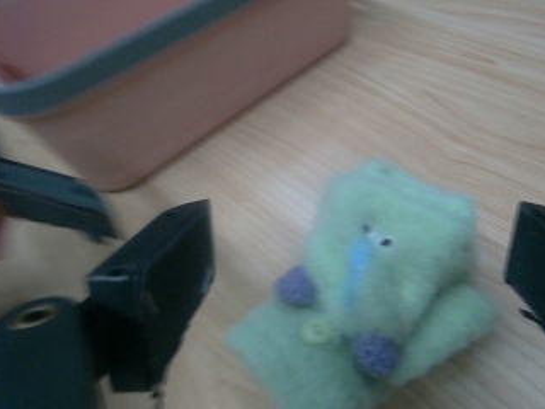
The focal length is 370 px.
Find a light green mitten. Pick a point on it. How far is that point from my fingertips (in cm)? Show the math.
Where the fingertips would meet: at (352, 225), depth ~ 11.2 cm
Light green mitten: at (377, 309), depth ~ 13.6 cm
Forward = object depth - fingertip depth = 13.6 - 11.2 = 2.4 cm
Right of the fingertips ~ 1.1 cm
Down from the fingertips ~ 3.2 cm
Distance = sqrt(forward**2 + right**2 + down**2) = sqrt(2.4**2 + 1.1**2 + 3.2**2) = 4.1 cm
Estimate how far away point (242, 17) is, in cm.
22.9
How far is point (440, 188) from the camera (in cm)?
21.5
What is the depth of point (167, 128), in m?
0.237
